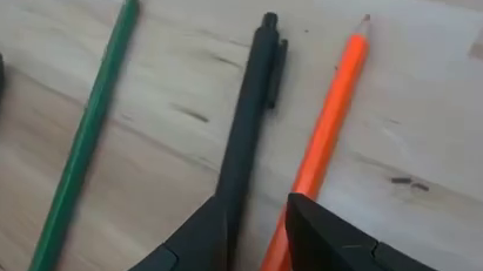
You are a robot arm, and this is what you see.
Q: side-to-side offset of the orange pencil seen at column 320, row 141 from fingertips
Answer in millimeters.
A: right: 22mm
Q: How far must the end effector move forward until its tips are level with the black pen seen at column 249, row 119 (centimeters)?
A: 3.2cm
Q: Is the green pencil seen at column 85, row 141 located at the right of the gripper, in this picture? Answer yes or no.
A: no
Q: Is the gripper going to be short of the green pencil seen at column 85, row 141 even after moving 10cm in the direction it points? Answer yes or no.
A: no
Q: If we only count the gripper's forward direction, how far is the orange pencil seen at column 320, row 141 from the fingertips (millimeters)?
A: 22mm
